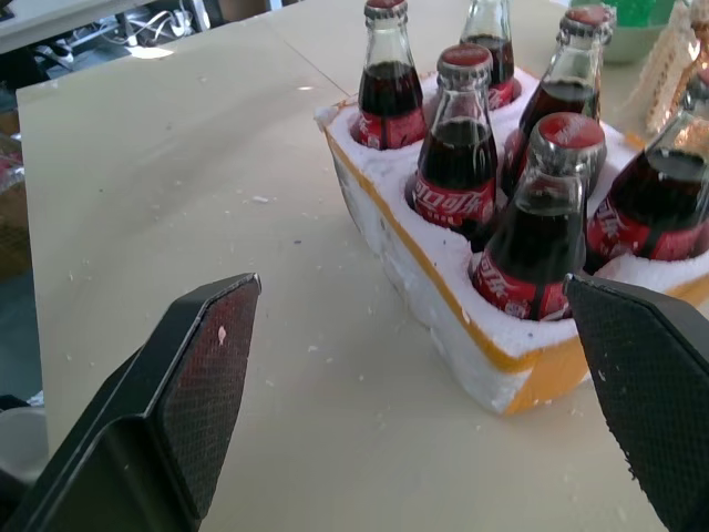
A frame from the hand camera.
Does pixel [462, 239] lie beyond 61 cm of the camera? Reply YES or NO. NO
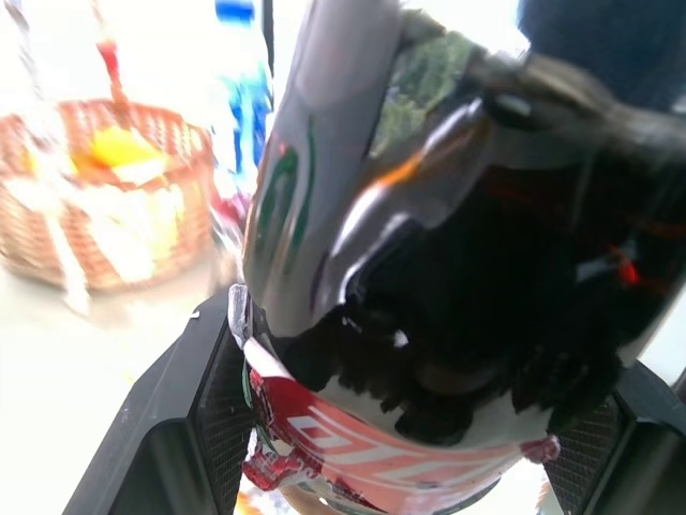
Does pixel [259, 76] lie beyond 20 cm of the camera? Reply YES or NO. YES
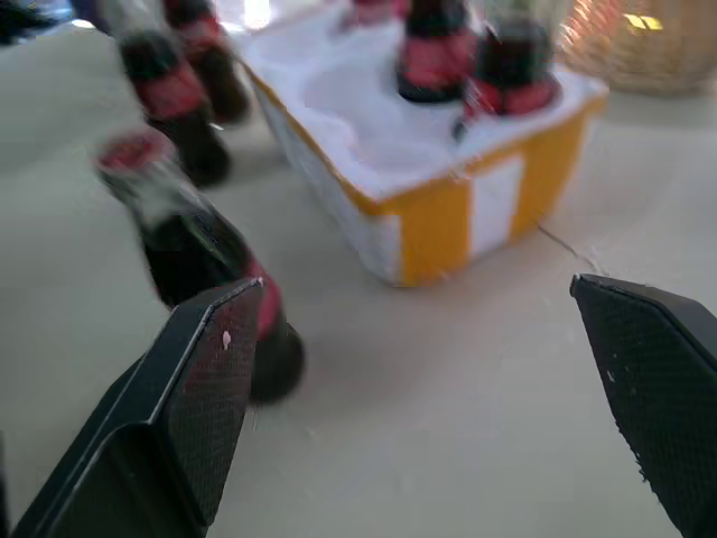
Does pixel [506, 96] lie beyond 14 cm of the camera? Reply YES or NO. YES
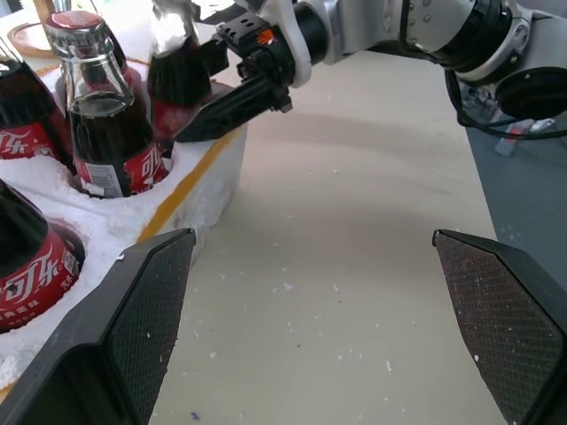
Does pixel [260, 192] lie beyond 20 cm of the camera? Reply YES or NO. YES
